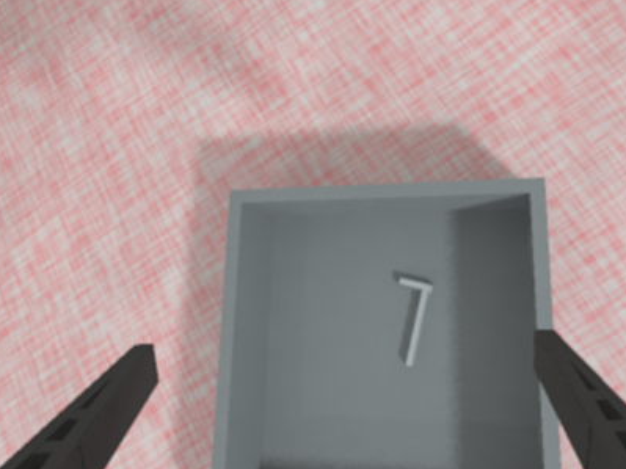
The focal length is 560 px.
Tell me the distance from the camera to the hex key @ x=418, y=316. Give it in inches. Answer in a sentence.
It's roughly 11.8 in from the lens.
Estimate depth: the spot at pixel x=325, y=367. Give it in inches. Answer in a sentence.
I'd estimate 12.5 in.
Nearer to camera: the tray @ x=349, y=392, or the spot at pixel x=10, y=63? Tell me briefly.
The tray @ x=349, y=392.
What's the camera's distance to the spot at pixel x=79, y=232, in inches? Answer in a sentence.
I'd say 15.3 in.
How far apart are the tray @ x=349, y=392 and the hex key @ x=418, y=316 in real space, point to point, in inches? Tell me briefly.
~2.2 in
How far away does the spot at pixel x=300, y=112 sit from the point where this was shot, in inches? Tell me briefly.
Close to 13.7 in.
